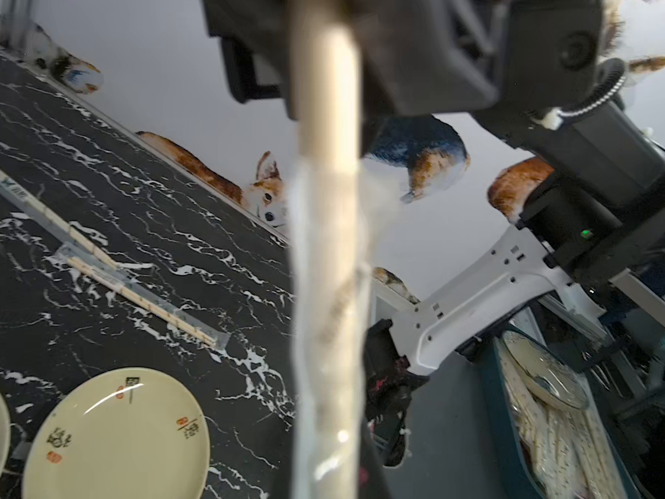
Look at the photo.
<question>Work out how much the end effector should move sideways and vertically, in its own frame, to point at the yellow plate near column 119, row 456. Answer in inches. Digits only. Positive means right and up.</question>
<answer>(-7.6, -10.5)</answer>
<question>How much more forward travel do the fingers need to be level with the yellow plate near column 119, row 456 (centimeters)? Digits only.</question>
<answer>14.0</answer>
